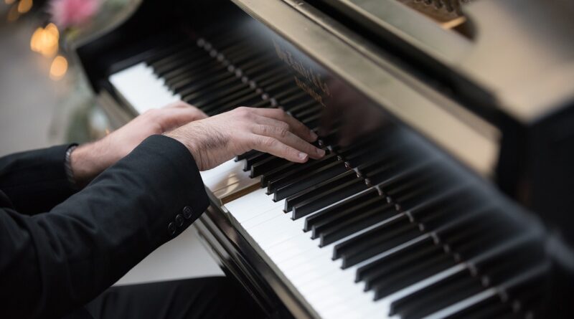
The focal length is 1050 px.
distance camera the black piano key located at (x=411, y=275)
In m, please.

1.004 m

